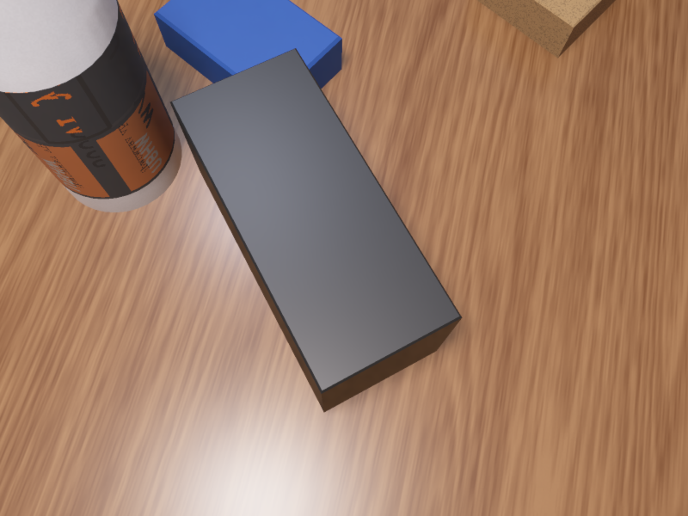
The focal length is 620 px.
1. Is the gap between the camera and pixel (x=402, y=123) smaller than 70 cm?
Yes
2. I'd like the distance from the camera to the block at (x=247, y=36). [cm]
The camera is 30.1 cm from the block at (x=247, y=36).
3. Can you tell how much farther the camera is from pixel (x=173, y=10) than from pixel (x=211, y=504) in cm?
About 5.1 cm.
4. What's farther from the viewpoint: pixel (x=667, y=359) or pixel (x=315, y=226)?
Pixel (x=667, y=359), by depth.
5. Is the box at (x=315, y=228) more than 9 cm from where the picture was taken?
Yes
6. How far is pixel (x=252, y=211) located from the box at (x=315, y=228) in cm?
Straight line: 2.4 cm.
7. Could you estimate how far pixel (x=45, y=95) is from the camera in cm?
21.0 cm, roughly.
